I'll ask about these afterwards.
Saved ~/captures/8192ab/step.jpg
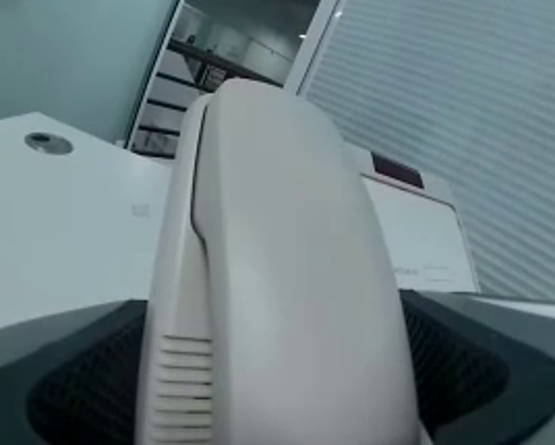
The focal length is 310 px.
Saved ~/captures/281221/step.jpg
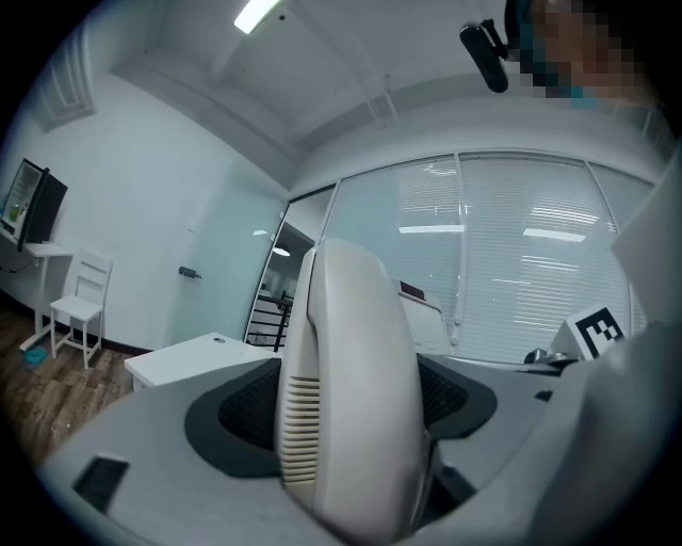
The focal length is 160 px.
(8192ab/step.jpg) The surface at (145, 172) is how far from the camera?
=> 417 millimetres
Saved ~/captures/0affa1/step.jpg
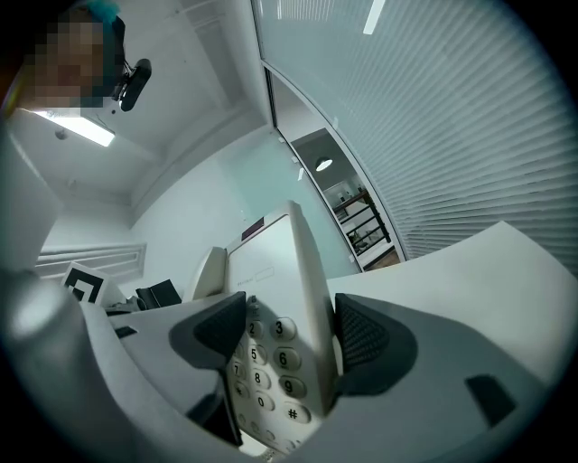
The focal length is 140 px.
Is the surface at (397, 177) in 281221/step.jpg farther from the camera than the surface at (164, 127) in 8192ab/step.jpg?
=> No
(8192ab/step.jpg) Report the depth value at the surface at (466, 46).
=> 530 millimetres
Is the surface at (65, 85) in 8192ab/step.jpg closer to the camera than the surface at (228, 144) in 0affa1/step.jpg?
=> Yes
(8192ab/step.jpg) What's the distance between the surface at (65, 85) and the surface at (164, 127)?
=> 857 millimetres
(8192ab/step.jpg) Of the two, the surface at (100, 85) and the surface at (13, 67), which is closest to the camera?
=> The surface at (13, 67)
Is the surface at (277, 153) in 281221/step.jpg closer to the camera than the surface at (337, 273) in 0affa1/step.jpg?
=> No
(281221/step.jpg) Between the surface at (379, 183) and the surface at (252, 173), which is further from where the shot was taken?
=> The surface at (252, 173)
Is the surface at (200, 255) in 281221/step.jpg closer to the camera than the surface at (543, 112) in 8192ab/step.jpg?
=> No
